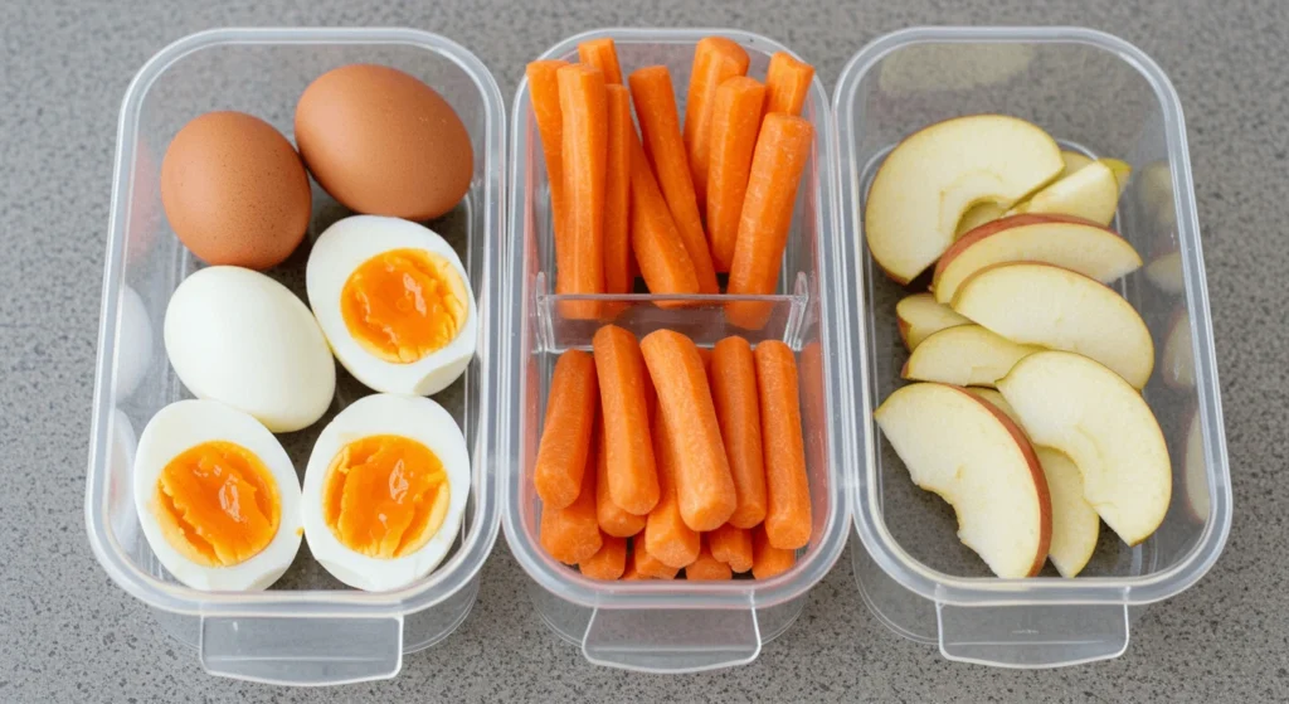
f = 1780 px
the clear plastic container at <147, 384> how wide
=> 11.4 centimeters
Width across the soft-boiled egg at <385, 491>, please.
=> 4.5 centimeters
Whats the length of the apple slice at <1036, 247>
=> 5.7 centimeters
